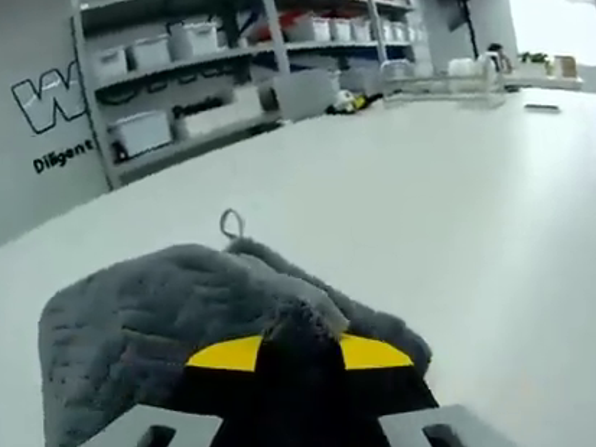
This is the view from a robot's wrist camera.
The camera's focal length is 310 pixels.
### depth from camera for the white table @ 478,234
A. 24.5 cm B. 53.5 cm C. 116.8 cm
A

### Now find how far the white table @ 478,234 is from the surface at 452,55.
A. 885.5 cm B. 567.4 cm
B

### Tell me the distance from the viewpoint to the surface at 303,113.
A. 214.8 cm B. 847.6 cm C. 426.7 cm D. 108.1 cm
A

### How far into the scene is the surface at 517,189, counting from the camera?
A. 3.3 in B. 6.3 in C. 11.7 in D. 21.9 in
C

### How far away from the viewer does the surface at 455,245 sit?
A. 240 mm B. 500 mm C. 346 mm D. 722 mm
A

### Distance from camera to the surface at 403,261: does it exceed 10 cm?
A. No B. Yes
B

